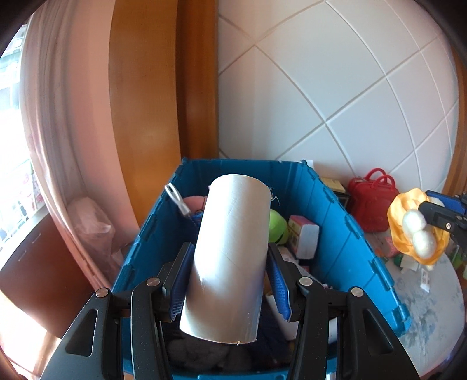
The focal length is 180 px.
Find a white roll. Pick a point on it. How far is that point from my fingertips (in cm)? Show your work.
Where the fingertips would meet: at (230, 246), depth: about 13.1 cm
White roll: at (222, 300), depth: about 7.7 cm
Forward = object depth - fingertip depth = 7.7 - 13.1 = -5.4 cm
Right of the fingertips: about -0.3 cm
Down from the fingertips: about 1.4 cm
Total distance = sqrt(forward^2 + right^2 + down^2) = sqrt((-5.4)^2 + (-0.3)^2 + 1.4^2) = 5.6 cm
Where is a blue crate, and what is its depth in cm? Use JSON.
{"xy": [344, 262], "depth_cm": 29.2}
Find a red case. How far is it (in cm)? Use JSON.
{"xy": [372, 198], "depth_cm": 56.9}
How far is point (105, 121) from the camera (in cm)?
74.4
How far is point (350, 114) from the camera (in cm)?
56.4
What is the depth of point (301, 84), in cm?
54.6
